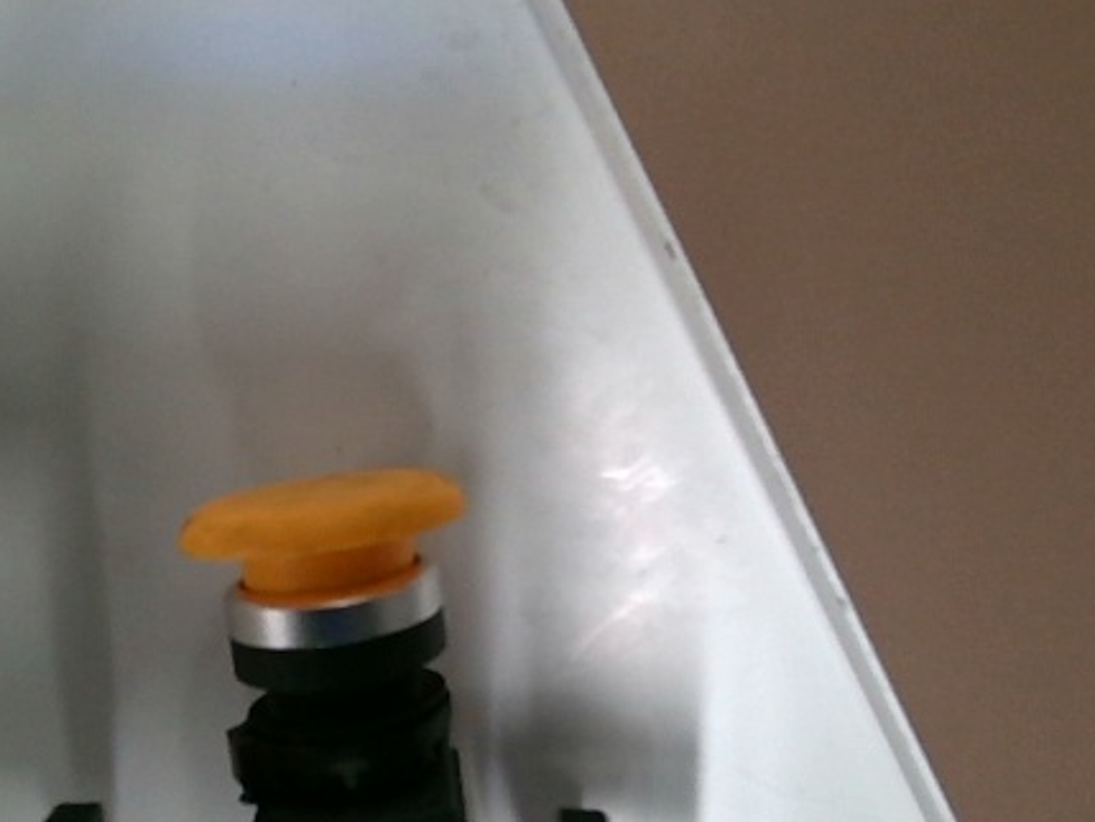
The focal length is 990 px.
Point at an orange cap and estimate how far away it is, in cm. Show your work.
Location: (333, 537)
Edge pixels: (197, 557), (442, 524)
Size in pixels = sqrt((442 - 197)^2 + (557 - 524)^2) = 247 px
Real size ≈ 3.3 cm
Depth = focal length * real size / size in pixels = 990 * 3.3 / 247 = 13.2 cm
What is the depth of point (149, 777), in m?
0.164
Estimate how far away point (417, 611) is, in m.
0.131
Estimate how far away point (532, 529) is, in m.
0.155
